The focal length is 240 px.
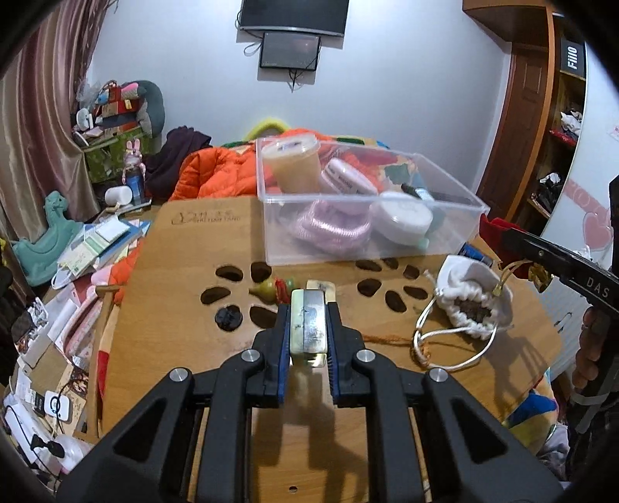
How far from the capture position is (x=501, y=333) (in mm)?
175

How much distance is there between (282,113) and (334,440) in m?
1.84

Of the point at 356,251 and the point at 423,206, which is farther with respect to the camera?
the point at 356,251

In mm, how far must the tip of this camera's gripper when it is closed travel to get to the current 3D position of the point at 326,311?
29

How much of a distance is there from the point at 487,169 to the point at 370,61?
1569 mm

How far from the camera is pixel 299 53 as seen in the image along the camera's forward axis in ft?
3.97

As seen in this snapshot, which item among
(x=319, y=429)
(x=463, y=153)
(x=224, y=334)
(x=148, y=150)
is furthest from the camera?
(x=463, y=153)

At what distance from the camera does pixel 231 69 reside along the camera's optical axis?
126.5 centimetres

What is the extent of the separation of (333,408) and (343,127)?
1.89m

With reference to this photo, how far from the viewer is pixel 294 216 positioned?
179 millimetres

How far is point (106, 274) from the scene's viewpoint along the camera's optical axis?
17.97 inches

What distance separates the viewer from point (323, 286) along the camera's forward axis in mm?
190

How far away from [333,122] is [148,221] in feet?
4.92

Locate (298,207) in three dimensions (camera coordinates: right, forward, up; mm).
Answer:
(-8, 173, 31)

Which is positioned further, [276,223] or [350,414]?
[276,223]

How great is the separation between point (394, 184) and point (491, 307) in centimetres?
24.9

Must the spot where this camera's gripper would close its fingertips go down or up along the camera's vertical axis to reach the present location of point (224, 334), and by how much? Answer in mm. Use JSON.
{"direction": "down", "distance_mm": 27}

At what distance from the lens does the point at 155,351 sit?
13.5 cm

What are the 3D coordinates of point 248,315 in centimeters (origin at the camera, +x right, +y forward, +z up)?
(-4.7, 17.4, -5.1)

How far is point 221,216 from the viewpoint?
0.26 metres

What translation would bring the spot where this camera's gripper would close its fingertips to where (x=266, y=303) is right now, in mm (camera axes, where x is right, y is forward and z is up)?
(-34, 53, -8)

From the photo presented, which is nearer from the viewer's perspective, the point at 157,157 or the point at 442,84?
the point at 157,157

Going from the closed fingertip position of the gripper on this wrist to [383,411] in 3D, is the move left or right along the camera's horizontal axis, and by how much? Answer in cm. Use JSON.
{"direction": "right", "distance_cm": 1.9}

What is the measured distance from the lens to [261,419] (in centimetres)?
11.6

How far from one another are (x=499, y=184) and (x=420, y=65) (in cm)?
131.8

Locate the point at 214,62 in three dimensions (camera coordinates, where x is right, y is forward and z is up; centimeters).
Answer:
(-68.1, 119.8, 133.6)

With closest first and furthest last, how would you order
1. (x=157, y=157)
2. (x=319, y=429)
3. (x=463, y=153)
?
(x=319, y=429) → (x=157, y=157) → (x=463, y=153)
